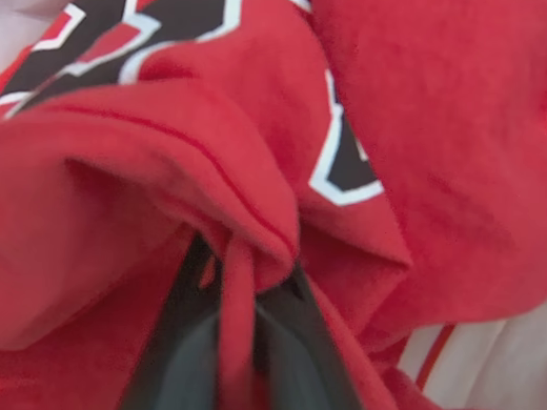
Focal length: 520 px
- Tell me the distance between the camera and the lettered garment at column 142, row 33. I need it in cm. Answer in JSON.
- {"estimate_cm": 10.0}
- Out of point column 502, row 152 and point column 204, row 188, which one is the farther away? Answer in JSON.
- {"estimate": "point column 502, row 152"}
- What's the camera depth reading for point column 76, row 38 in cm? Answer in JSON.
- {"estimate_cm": 11.7}
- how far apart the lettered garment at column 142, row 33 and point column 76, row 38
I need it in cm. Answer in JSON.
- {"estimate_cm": 2.7}
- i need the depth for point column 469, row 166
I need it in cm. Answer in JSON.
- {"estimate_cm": 10.9}
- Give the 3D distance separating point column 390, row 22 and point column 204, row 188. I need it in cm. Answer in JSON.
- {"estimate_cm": 6.2}
